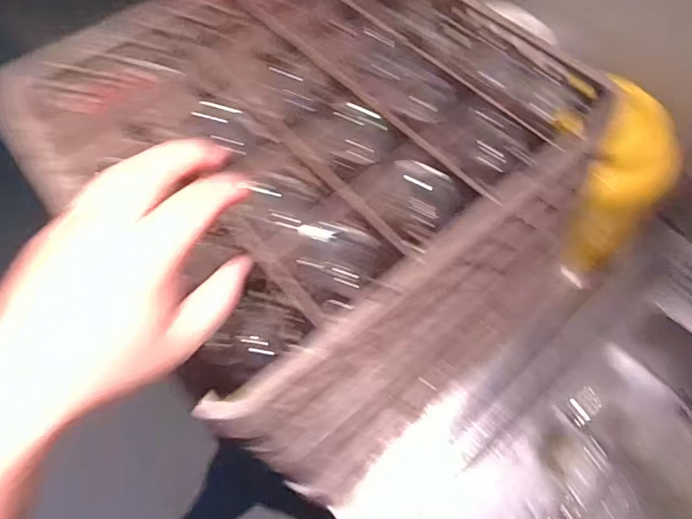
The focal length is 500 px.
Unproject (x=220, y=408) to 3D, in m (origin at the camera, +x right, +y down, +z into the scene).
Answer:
(-0.083, 0.102, 0.374)

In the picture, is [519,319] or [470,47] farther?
[519,319]

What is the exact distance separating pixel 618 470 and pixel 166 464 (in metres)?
1.22

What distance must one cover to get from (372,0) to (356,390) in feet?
1.59

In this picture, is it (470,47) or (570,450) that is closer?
(470,47)

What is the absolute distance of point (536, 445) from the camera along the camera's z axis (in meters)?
0.89

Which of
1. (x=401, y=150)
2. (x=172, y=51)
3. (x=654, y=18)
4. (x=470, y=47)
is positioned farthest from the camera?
(x=654, y=18)

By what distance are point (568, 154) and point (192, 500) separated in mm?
1500

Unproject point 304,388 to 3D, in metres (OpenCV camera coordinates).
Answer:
(-0.028, 0.099, 0.408)

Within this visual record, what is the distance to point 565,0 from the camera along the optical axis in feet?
2.79

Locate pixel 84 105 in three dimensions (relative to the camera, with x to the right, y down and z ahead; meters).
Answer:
(-0.296, -0.182, 0.623)

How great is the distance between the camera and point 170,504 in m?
1.55

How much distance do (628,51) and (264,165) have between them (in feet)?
2.35

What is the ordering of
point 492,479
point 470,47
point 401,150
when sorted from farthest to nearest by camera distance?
1. point 492,479
2. point 470,47
3. point 401,150

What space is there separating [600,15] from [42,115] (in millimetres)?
856

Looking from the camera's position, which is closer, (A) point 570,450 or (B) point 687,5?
(B) point 687,5

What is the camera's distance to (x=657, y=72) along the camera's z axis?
30.57 inches

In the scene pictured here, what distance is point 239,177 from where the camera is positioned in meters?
0.47

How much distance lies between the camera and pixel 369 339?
42.5 centimetres

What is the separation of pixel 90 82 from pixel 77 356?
1.577 ft

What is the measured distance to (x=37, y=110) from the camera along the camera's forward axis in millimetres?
593

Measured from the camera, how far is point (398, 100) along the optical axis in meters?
0.51

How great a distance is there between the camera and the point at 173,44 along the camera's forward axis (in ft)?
2.18
